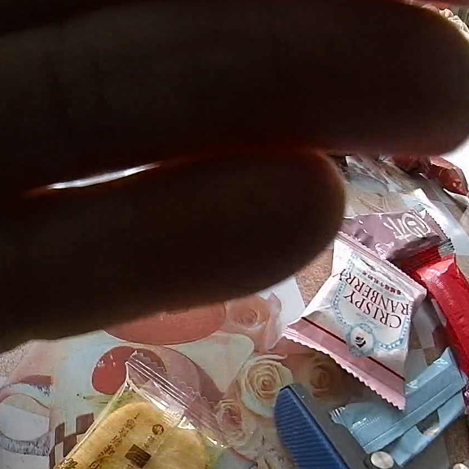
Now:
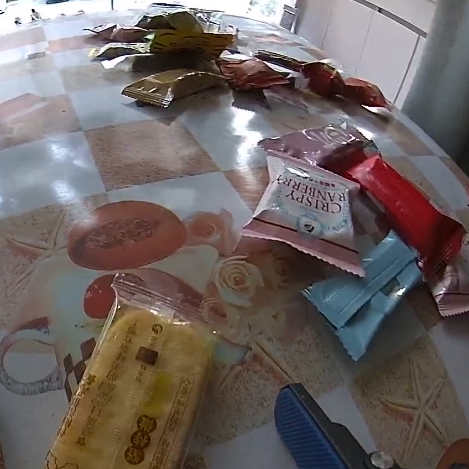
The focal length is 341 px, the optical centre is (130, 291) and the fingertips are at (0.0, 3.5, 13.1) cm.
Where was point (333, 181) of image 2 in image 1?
[400, 285]
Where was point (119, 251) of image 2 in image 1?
[147, 322]
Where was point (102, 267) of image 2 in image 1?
[124, 337]
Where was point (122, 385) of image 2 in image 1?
out of view
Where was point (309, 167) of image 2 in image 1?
[378, 261]
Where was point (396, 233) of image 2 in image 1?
[451, 353]
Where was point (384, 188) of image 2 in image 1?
[451, 300]
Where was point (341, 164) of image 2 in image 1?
[412, 261]
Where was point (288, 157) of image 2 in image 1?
[358, 245]
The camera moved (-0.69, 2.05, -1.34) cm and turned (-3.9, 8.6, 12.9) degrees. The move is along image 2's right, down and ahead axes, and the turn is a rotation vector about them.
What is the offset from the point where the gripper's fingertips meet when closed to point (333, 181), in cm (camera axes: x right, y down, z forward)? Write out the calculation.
In image 1: (400, 285)
Lens distortion: too large to triangulate
Depth ≈ 13.9 cm
Right of the camera ≈ 9.9 cm
Down from the camera ≈ -5.4 cm
From the fingertips = (right, down, depth) - fingertips = (9.9, -5.4, 13.9) - (0.0, 3.5, 13.1) = (9.9, -8.9, 0.8) cm
Between the fingers? no
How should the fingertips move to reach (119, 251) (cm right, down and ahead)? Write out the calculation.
In image 1: (147, 322)
Lens distortion: small
Corrected for the turn = (147, 322) rotated by (3.9, -8.6, -12.9) degrees = (100, 300)
Parallax in y = 300 - 251 = 49 px
Pixels from centre = 300 - 291 = 9 px
Depth = (focal length · move down - pixels from centre · move ahead) / parallax = (341 · 2.05 - 9 · (-1.34)) / 49 = (699.05 - (-12.06)) / 49 = 711.11 / 49 = 14.5 cm
Right of the camera = (x - centre x) · depth / focal length = (119 - 130) · 14.5 / 341 = -0.5 cm
Down from the camera = (y - centre y) · depth / focal length = (251 - 291) · 14.5 / 341 = -1.7 cm
From the fingertips = (right, down, depth) - fingertips = (-0.5, -1.7, 14.5) - (0.0, 3.5, 13.1) = (-0.5, -5.2, 1.4) cm
Between the fingers? no
